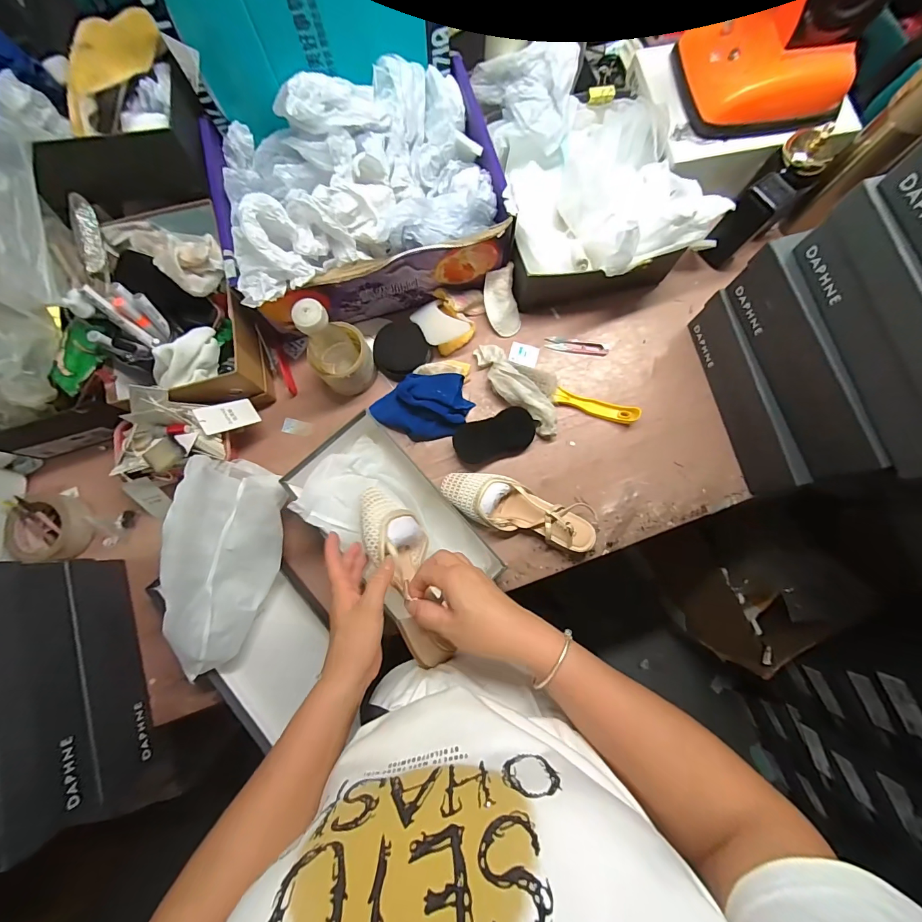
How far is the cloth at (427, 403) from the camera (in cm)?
62.3
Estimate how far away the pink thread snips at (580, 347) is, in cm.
66.1
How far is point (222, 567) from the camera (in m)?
0.483
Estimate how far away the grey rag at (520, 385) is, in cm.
62.6
